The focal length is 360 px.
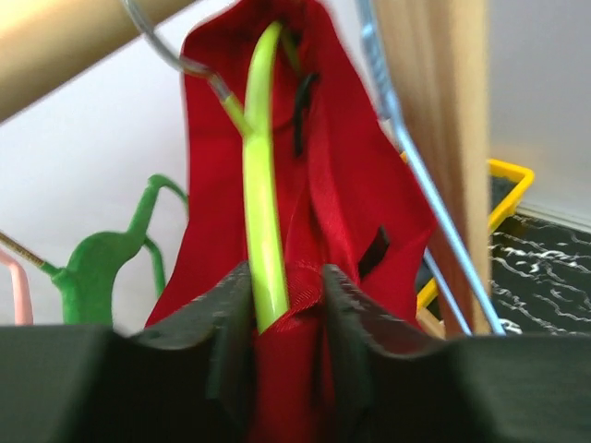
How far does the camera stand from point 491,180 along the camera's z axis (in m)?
0.629

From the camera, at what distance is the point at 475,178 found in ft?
0.600

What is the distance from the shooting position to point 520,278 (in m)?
0.564

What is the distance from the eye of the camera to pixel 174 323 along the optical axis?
0.083 m

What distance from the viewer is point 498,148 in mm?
625

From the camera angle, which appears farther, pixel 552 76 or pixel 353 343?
pixel 552 76

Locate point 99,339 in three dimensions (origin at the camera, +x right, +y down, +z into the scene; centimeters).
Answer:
(-2.1, 1.2, 3.8)

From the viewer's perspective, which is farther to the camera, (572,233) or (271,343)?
(572,233)

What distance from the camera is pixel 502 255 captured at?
0.601 m

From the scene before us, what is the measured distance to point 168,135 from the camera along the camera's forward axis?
0.468m

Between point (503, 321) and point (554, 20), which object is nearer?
point (554, 20)

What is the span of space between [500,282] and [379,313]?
574 millimetres

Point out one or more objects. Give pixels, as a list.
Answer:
- lime hanger [261, 231]
- skirt [342, 212]

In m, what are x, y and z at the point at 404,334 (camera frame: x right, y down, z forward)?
(0.023, 0.023, 0.076)

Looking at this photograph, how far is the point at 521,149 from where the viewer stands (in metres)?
0.594

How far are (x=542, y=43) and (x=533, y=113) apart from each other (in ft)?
0.343

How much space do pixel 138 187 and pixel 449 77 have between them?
1.394 ft

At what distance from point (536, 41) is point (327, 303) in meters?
0.540
